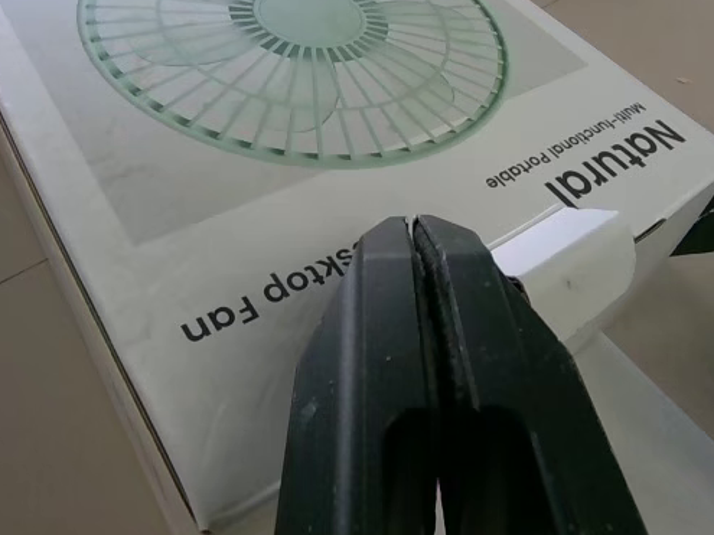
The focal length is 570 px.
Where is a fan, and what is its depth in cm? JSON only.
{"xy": [281, 41], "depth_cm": 14.7}
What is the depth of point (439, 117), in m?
0.141
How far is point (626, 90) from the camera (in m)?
0.168
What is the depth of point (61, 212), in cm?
10.3
